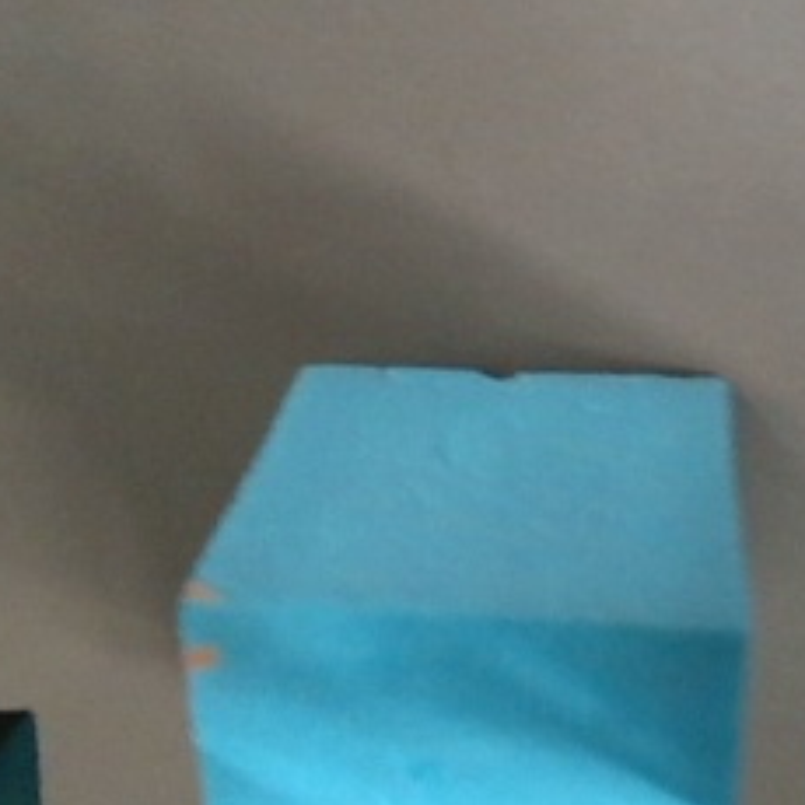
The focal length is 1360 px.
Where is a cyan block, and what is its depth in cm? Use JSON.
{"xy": [463, 610], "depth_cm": 13.6}
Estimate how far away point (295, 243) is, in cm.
18.9
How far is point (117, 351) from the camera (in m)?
0.198
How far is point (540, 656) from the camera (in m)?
0.136
